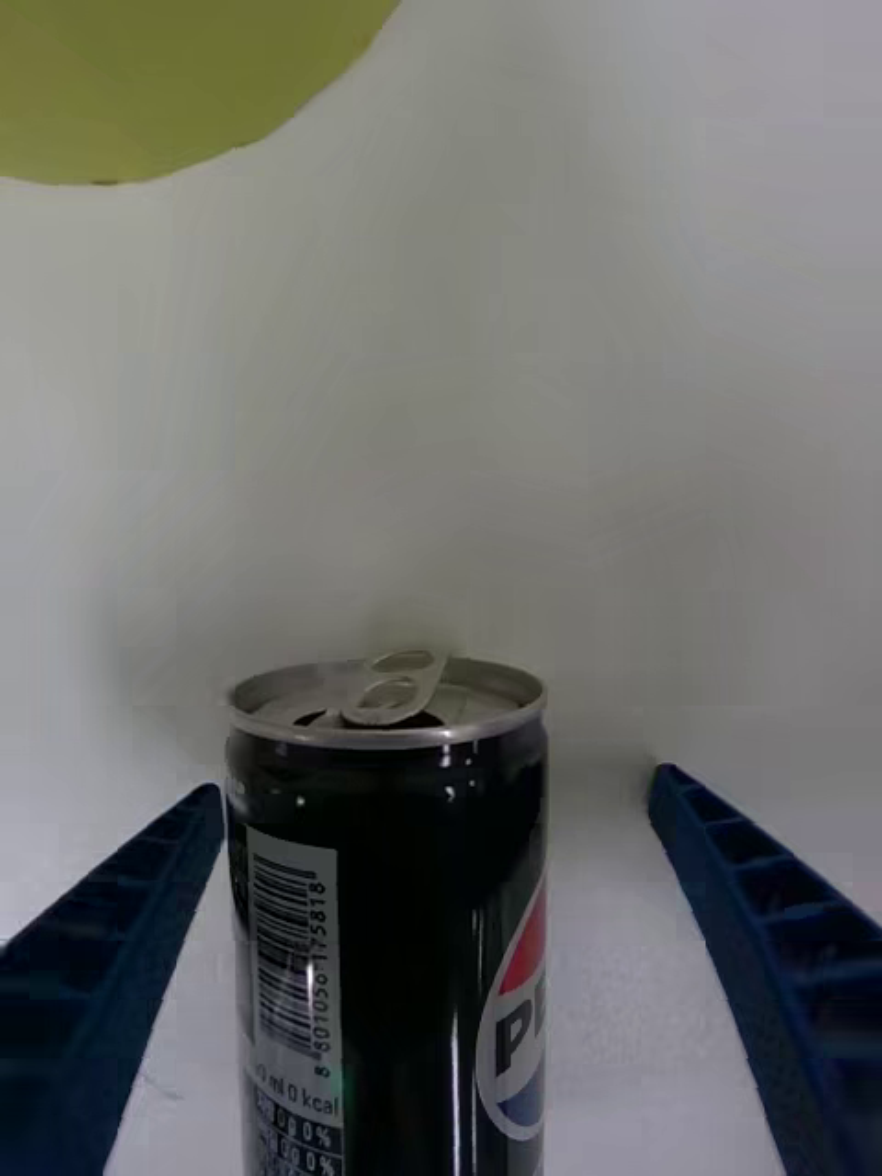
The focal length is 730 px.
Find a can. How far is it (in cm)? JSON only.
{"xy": [384, 919], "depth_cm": 9.6}
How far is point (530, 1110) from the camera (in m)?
0.111
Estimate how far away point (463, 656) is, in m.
0.143
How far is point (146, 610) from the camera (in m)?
0.152
